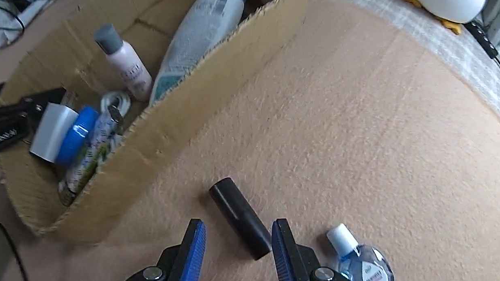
### If the image were mirrored left-to-right, which side would the sanitizer bottle at (361, 264) be on relative to the black tube, right or left?
Left

### Making a two-panel strip of the black tube and the sanitizer bottle at (361, 264) arranged as they are in the photo, which panel goes on the right, the sanitizer bottle at (361, 264) or the black tube?
The sanitizer bottle

